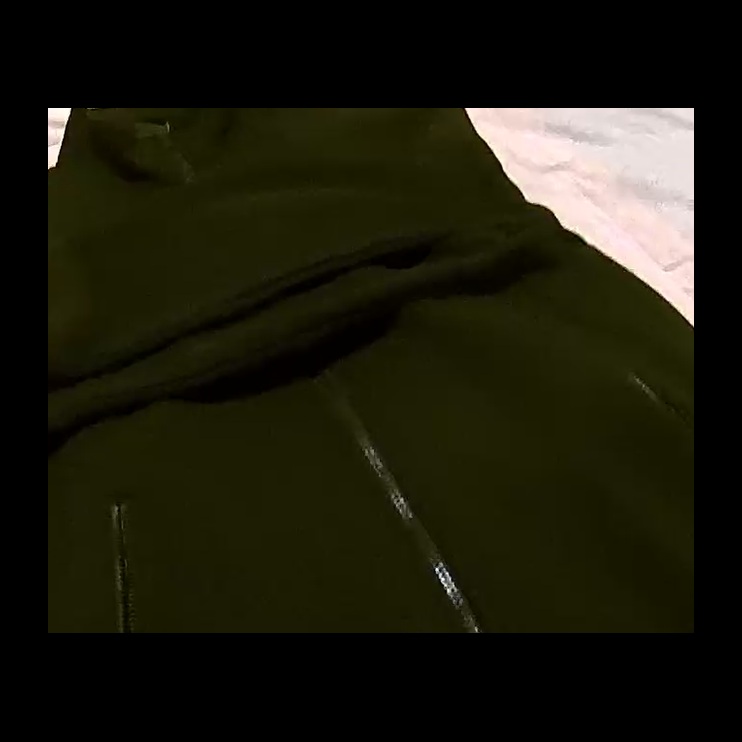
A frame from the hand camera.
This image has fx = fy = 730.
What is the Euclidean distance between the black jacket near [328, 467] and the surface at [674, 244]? 33.6 cm
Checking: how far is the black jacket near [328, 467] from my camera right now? 41.8 cm
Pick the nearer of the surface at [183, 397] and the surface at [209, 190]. The surface at [183, 397]
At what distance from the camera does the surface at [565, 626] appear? 35.6 cm
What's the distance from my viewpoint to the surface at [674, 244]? 53.8 cm
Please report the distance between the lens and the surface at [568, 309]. 48.8 cm
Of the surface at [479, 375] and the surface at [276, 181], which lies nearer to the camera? The surface at [479, 375]
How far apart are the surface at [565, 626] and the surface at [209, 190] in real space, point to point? 42.3 cm
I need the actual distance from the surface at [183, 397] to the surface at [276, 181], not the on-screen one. 22.0 cm
